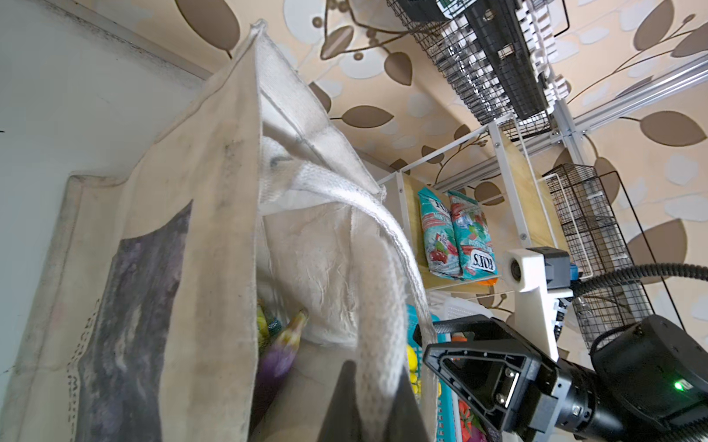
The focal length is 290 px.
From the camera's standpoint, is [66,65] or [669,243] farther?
[669,243]

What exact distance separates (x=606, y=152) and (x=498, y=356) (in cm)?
72.6

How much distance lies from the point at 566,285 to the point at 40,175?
528 millimetres

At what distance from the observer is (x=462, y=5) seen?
0.913 ft

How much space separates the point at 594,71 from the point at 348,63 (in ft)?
1.710

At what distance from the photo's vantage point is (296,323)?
322mm

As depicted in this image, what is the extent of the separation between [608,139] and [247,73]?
86.7 cm

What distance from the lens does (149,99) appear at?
1.398ft

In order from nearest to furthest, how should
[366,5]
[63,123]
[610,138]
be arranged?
[63,123]
[366,5]
[610,138]

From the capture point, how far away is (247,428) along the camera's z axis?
0.137 metres

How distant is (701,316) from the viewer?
20.79 inches

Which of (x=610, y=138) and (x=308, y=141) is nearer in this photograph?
(x=308, y=141)

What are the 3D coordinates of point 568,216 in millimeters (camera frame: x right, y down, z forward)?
(518, -11, 670)

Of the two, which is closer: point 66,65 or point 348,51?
point 66,65

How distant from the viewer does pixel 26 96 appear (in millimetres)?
337

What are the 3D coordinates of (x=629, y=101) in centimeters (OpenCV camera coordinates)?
(66.1, -26.8, 65.1)

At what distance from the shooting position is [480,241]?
1.807ft

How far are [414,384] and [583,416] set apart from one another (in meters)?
0.161

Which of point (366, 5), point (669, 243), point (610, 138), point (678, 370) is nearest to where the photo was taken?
point (678, 370)

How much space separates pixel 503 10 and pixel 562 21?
0.308 m

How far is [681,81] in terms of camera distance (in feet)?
1.954

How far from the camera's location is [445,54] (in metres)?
0.327

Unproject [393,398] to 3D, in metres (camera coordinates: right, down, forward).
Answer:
(0.010, 0.042, 0.074)
